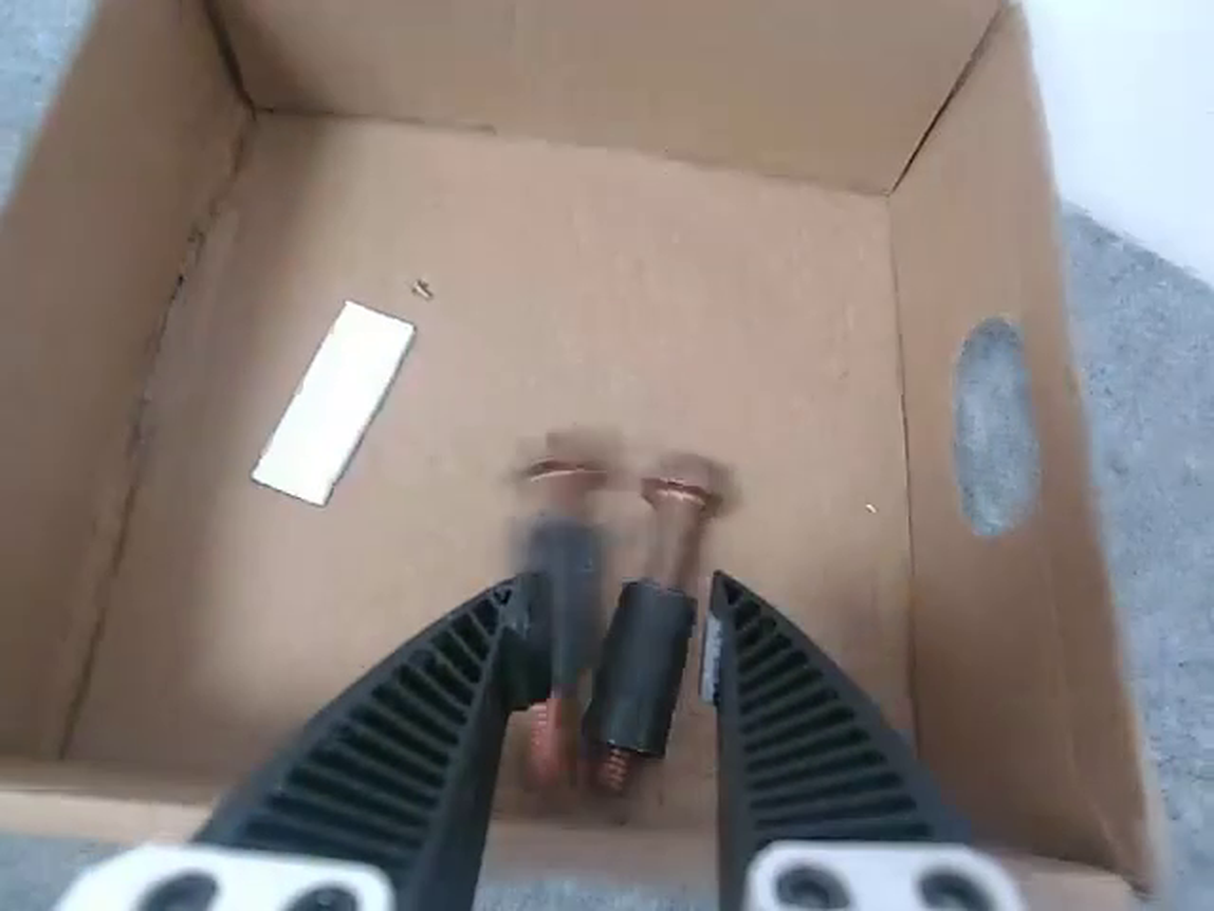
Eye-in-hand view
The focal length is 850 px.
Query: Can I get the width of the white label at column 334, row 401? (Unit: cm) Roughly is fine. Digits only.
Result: 2
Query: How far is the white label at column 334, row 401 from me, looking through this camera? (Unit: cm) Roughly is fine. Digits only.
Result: 21
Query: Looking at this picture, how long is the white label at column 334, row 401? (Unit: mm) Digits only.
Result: 52
